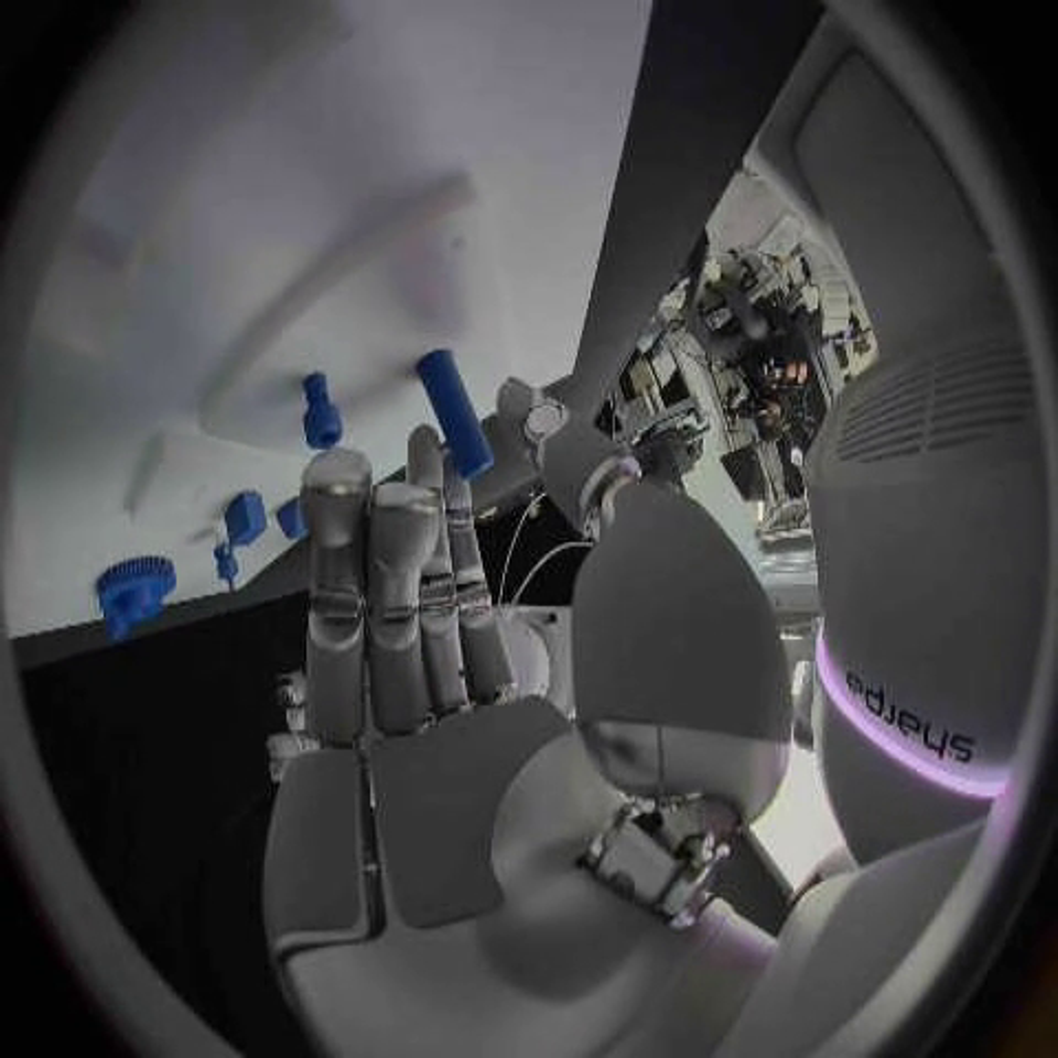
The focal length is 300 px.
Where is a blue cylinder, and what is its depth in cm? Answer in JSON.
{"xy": [472, 452], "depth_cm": 10.9}
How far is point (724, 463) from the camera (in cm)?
247.2
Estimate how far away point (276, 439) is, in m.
0.10
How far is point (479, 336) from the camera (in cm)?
12.3
